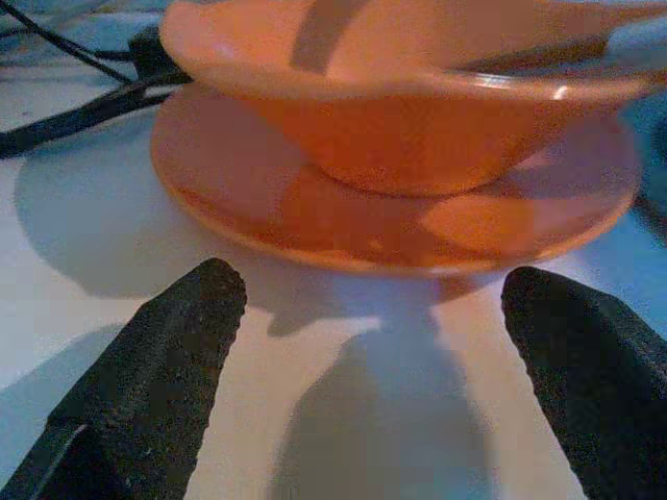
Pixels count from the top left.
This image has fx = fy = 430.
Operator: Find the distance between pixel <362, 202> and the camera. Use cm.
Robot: 15.9
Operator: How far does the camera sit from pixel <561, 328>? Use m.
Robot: 0.080
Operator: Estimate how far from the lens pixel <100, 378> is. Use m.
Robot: 0.062
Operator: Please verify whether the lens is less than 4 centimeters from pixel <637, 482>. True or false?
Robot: False.
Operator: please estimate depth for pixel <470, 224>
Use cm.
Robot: 14.6
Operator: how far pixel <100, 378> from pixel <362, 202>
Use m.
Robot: 0.113
